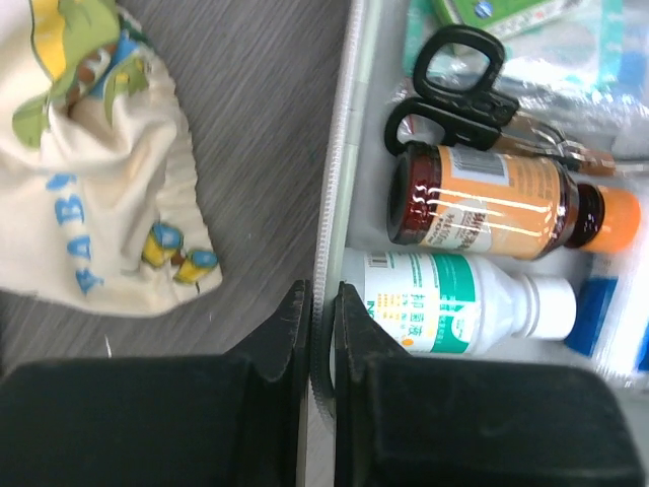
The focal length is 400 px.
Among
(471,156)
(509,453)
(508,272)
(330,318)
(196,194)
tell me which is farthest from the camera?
(196,194)

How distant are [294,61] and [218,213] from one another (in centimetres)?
8.5

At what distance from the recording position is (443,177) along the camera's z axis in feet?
0.499

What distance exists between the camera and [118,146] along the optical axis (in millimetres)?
137

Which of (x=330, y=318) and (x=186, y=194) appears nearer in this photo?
(x=330, y=318)

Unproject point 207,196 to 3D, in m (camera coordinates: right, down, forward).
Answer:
(-0.060, -0.025, 0.203)

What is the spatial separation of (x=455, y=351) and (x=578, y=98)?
12.0 centimetres

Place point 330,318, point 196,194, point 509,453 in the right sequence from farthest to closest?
1. point 196,194
2. point 330,318
3. point 509,453

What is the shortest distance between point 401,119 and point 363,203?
0.040 metres

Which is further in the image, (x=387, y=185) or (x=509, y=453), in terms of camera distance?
(x=387, y=185)

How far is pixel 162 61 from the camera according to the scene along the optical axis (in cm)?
19.5

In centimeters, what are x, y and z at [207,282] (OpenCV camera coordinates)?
(-5.7, 1.8, 19.5)

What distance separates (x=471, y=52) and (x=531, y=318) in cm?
11.3

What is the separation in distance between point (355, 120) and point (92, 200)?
10.7 cm

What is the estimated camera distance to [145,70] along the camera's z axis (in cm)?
16.0

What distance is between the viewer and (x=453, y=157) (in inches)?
6.14

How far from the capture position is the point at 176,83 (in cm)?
19.6

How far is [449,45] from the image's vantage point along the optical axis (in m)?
0.157

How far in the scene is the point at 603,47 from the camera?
0.165 metres

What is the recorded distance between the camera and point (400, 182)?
162 millimetres

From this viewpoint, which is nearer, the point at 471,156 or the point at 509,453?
the point at 509,453

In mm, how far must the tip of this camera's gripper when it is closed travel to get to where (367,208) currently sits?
53

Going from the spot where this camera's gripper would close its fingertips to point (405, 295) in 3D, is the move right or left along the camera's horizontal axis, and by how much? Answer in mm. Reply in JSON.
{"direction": "right", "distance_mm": 34}

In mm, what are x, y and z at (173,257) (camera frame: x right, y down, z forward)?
(-70, 5, 183)

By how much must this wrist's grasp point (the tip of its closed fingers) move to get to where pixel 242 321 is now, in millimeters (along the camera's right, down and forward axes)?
(-41, 23, 63)

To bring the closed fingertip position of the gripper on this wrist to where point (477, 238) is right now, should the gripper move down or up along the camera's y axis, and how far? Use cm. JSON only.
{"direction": "up", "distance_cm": 2.0}

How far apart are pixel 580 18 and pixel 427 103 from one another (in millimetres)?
72
